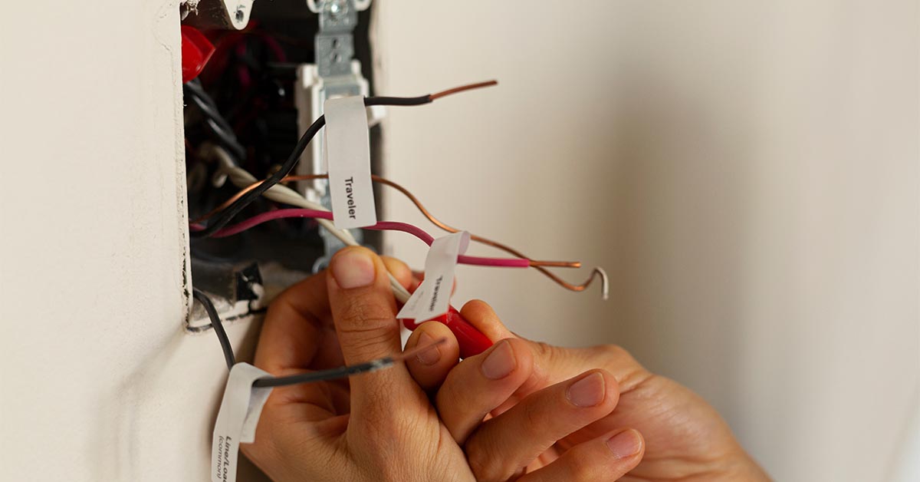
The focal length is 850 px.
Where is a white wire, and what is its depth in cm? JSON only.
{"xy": [297, 201], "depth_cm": 32.1}
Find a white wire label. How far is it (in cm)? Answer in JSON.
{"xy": [349, 163], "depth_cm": 28.0}
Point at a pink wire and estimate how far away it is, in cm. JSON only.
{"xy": [376, 228], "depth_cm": 30.6}
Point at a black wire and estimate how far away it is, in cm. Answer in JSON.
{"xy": [293, 161], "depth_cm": 28.4}
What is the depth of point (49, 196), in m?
0.241
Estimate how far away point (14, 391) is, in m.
0.238
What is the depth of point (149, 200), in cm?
26.8
